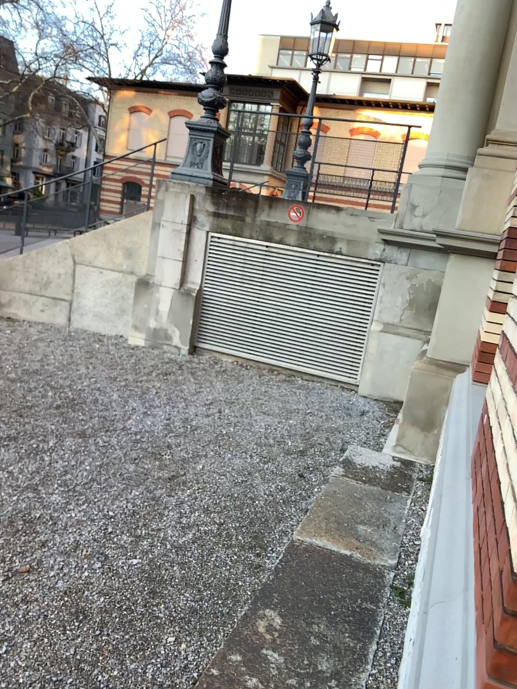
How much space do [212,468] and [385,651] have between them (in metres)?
1.96

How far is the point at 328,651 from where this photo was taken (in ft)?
7.91

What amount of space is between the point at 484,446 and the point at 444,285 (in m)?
2.85

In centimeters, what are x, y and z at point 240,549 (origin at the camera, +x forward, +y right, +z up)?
(314, -10, -116)

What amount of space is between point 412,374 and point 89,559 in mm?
3111

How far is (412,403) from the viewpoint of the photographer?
4.93 meters

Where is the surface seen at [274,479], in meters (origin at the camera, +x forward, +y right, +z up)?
(4.16, 0.12, -1.03)

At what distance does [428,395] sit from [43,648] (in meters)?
3.55

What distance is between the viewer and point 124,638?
235cm

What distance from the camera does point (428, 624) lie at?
60.2 inches

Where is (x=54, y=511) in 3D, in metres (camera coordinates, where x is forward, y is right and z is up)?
(3.23, -1.14, -0.98)

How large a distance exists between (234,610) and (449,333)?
10.1 feet

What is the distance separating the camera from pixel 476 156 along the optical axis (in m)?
4.66

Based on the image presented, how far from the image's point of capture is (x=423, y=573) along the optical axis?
1.81 m

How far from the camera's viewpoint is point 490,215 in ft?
14.9

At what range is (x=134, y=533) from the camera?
123 inches

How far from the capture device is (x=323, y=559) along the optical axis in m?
3.11

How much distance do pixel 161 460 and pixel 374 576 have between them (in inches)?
69.9
